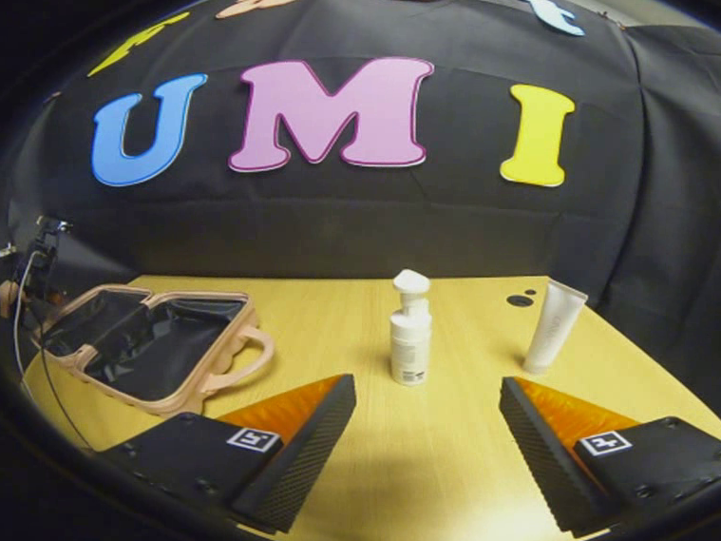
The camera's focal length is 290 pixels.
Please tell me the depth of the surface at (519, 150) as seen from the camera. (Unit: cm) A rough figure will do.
The surface at (519, 150) sits about 45 cm away.

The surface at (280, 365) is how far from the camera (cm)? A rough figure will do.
Its depth is about 36 cm.

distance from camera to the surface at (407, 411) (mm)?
Somewhere near 277 mm.

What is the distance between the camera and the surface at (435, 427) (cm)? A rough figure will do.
25 cm.

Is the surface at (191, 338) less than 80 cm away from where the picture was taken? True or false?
true

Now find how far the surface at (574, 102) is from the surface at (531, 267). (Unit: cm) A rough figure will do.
~48 cm

